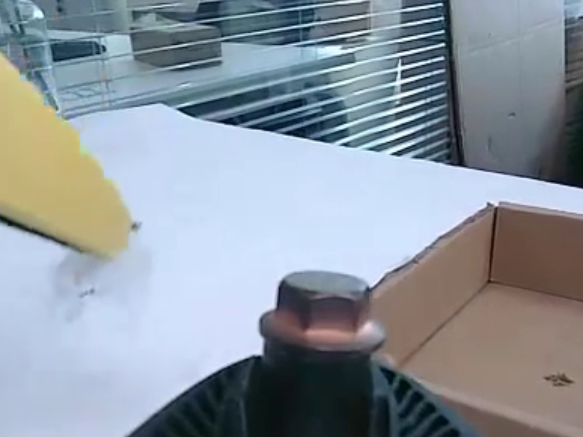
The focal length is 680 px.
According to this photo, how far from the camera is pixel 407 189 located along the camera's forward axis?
473 millimetres

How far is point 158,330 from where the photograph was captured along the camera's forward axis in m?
0.319

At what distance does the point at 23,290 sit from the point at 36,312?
3.1cm

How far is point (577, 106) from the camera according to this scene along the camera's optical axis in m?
1.457

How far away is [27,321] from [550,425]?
25.5 centimetres

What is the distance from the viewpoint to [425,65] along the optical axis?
1247 mm

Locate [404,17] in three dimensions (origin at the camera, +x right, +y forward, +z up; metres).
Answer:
(0.199, 1.212, 0.351)

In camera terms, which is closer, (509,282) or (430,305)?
(430,305)

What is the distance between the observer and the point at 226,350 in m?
0.298

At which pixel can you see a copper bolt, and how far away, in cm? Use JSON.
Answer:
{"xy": [317, 315], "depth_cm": 11.4}

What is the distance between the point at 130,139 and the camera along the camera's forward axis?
2.117 ft

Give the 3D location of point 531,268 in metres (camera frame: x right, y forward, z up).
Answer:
(0.117, 0.325, -0.024)

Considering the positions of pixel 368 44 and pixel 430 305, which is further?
pixel 368 44

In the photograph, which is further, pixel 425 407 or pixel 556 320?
pixel 556 320

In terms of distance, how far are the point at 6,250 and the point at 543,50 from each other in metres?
1.153

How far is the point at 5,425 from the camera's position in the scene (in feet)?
0.860

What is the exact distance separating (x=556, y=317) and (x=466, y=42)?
89.8 cm

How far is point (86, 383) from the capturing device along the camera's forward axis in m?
0.283
